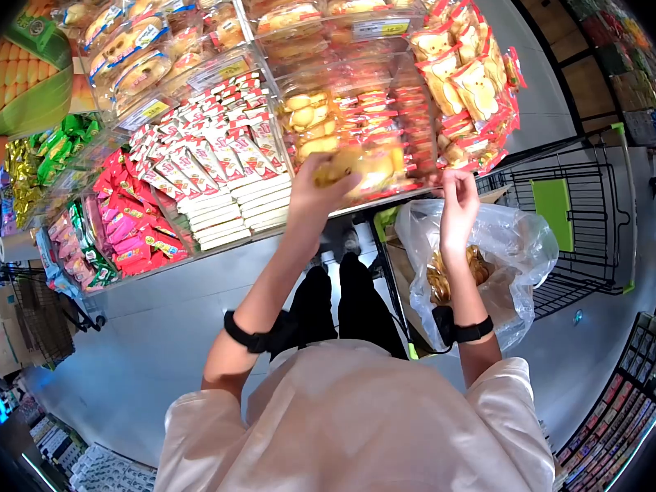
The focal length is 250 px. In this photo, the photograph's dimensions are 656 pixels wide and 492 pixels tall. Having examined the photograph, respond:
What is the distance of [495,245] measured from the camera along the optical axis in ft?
1.618

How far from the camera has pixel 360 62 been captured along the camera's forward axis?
0.337m

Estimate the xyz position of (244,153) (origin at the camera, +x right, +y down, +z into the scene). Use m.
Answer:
(-0.115, -0.128, 0.321)

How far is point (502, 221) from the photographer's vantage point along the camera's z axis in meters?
0.477

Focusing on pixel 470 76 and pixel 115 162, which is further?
pixel 115 162

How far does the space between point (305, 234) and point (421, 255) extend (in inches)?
11.46

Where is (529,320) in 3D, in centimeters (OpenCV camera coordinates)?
(50.4, 18.6, 46.1)

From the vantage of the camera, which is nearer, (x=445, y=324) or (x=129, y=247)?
(x=445, y=324)

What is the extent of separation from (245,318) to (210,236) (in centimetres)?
23.1

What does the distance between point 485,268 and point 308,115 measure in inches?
28.38

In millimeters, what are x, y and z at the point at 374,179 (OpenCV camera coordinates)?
(56, -80, 294)

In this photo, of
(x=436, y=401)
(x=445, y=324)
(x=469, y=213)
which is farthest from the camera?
(x=445, y=324)

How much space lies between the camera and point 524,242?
0.460 meters

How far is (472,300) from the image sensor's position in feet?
0.981

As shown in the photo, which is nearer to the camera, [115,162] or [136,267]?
[115,162]

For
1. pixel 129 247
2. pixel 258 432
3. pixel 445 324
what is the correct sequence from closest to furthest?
pixel 258 432 < pixel 445 324 < pixel 129 247

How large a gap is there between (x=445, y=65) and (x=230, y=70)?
267 millimetres

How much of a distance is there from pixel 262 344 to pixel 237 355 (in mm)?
37

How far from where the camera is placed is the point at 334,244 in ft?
4.367

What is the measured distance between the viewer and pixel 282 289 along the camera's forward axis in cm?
29.3

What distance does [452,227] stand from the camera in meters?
0.294

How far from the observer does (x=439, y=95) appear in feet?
0.824

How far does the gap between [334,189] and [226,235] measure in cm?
26.3
